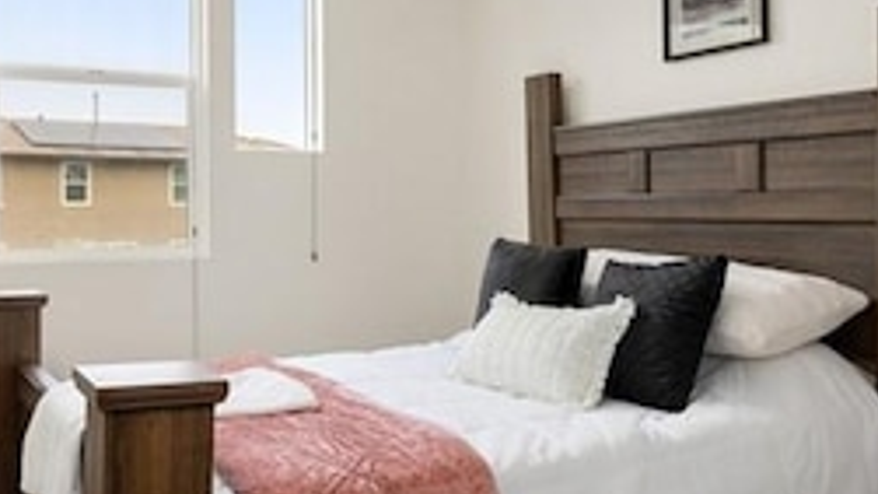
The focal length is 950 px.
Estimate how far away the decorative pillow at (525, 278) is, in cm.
320.9
